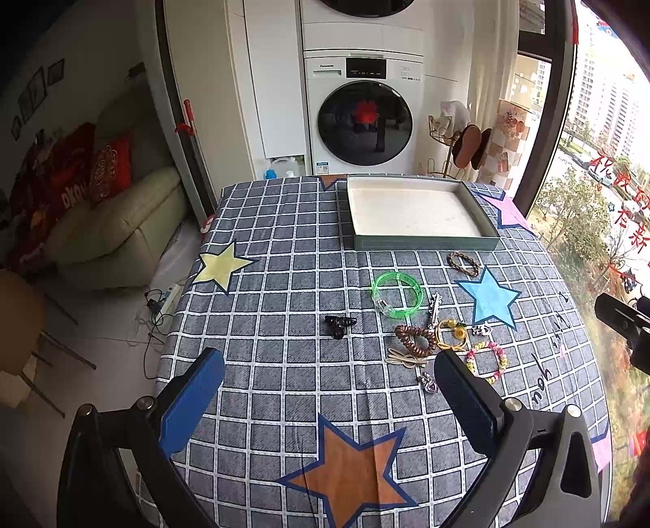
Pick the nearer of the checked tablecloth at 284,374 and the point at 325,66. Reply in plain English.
Comparing the checked tablecloth at 284,374 and the point at 325,66, the smaller distance from the camera belongs to the checked tablecloth at 284,374.
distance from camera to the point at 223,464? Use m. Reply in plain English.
The point at 223,464 is at a depth of 0.221 metres.
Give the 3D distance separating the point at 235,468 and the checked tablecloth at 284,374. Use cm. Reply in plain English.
The distance of the point at 235,468 from the checked tablecloth at 284,374 is about 14.3 centimetres.
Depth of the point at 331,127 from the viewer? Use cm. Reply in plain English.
The point at 331,127 has a depth from the camera of 113.7 centimetres.
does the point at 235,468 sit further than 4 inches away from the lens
Yes
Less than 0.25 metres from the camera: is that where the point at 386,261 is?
No
